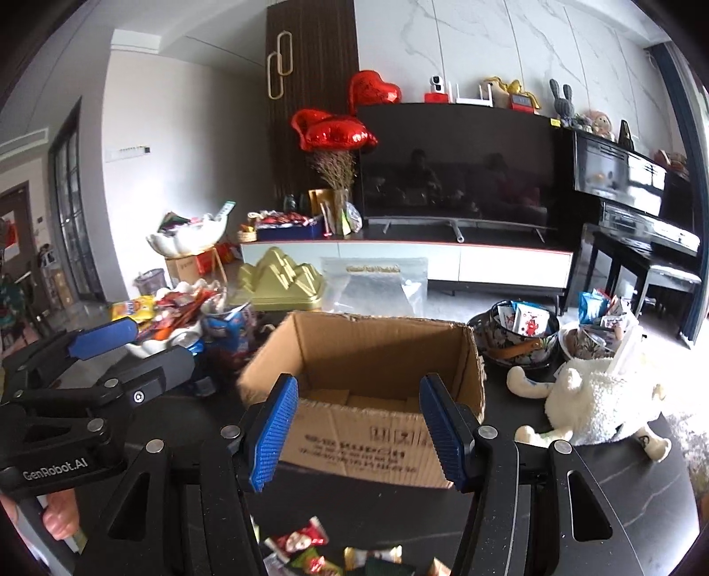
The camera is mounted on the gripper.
Looking at this photo, is the spot at (382, 243) or the spot at (312, 433) farther from where the picture was taken? Answer: the spot at (382, 243)
If I'm looking through this camera, how far away is the spot at (273, 254)? Answer: 51.9 cm
Kindly provide the distance between the spot at (273, 254) and the spot at (353, 406). Answer: 32.8 cm
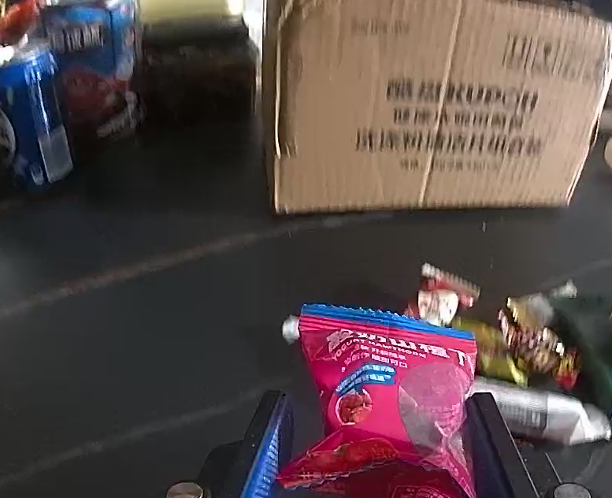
Looking at this photo, is the spot at (105, 92) or the spot at (324, 322) farther from where the picture was taken? Answer: the spot at (105, 92)
If I'm looking through this camera, how far away is the spot at (469, 81)? Answer: 26.7 cm
Kindly provide the distance between the spot at (579, 213) and the spot at (229, 301). Answer: 28.0 cm
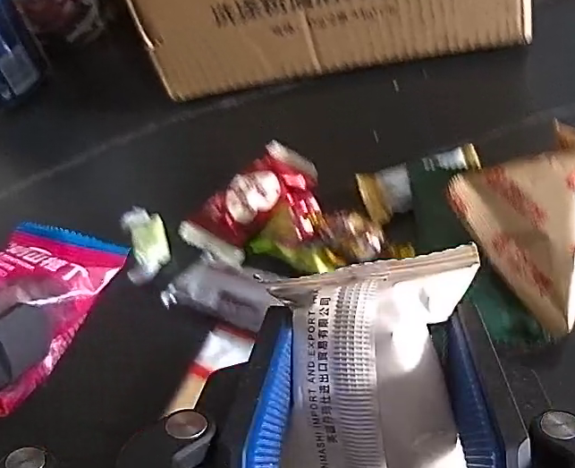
Looking at this photo, is the spot at (105, 3) or the spot at (267, 453) farther from where the picture was taken? Answer: the spot at (105, 3)
If I'm looking through this camera, how far away is the spot at (363, 240)? Answer: 21.8 cm
Kindly provide the distance between the spot at (550, 101) and the spot at (105, 3). Answer: 40.5 cm
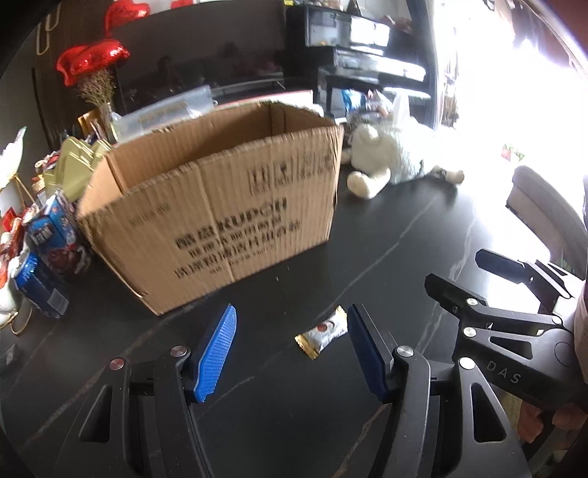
Looking at this photo, is the spot at (409, 135) or the spot at (180, 369) farther from where the picture was taken? Answer: the spot at (409, 135)
If I'm looking through this camera, how far away is the spot at (418, 93)? Answer: 136.0 cm
Kindly provide the distance between the spot at (180, 369) and the spot at (172, 150). Answer: 26.0 cm
